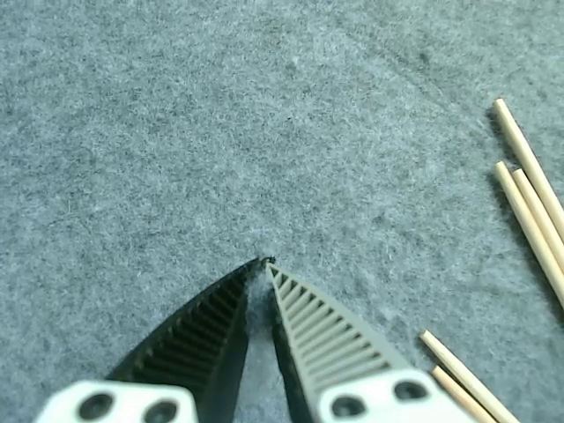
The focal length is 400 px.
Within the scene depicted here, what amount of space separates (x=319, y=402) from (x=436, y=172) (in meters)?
0.129

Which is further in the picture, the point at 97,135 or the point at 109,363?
the point at 97,135

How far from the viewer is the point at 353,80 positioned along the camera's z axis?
0.187 metres

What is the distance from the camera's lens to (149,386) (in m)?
0.079

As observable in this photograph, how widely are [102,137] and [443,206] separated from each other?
6.25 inches

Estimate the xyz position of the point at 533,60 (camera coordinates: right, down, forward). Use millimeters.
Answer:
(116, -70, 184)

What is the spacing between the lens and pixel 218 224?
177 mm

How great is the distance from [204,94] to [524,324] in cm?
17.1

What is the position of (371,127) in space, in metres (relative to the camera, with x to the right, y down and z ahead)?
(0.041, -0.038, 0.182)

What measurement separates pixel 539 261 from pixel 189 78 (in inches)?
6.87

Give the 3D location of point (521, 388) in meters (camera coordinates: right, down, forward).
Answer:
(0.094, 0.070, 0.157)

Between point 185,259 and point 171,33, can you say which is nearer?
point 185,259

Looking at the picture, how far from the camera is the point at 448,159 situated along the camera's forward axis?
0.176m

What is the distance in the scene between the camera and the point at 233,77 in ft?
0.626

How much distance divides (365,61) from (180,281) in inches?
5.20

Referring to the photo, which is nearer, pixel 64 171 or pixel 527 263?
pixel 527 263

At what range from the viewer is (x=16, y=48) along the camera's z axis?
202 millimetres

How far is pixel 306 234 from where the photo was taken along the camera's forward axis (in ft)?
0.568

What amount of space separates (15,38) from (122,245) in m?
0.125

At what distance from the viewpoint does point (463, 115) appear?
0.591ft

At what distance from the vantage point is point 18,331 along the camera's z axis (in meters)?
0.172
